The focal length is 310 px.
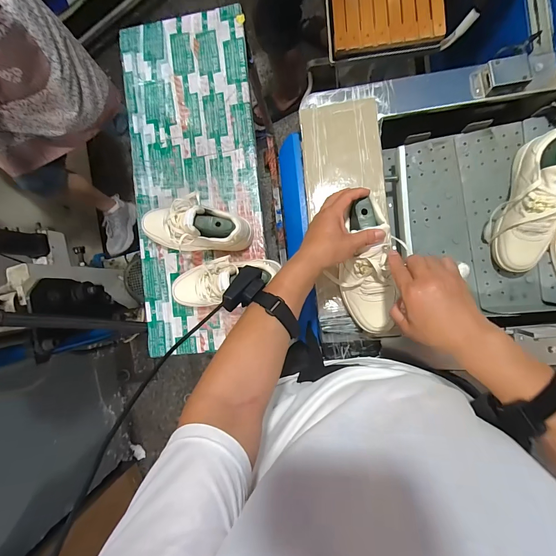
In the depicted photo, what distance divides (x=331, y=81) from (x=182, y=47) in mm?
830

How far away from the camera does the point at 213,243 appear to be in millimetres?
664

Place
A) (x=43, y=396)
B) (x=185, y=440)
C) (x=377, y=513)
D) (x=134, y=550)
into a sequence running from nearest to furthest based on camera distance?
1. (x=134, y=550)
2. (x=377, y=513)
3. (x=185, y=440)
4. (x=43, y=396)

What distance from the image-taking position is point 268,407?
0.498 meters

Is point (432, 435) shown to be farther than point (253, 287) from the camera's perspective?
No

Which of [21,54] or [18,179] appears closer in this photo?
[21,54]

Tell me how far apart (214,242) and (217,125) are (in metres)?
0.305

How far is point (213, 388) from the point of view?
333 mm

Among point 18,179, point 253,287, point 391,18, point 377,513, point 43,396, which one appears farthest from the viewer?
point 43,396

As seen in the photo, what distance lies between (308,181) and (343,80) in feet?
2.758

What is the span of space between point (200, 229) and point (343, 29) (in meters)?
0.634

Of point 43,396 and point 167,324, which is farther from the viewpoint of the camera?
point 43,396

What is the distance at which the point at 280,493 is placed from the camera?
0.792ft

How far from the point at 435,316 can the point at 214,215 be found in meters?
0.469

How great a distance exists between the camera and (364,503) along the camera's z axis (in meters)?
0.237

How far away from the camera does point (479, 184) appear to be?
64.8cm

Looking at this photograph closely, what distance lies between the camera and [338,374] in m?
0.414

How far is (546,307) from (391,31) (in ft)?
2.435

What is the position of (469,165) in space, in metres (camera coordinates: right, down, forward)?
(0.407, -0.240, 0.650)

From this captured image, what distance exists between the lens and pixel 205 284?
2.120 feet

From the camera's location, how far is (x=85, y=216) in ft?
4.749

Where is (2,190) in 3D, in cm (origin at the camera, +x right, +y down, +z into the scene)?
(-97.7, -31.2, 108.2)

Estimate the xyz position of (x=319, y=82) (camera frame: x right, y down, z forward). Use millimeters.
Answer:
(184, -871, 1357)
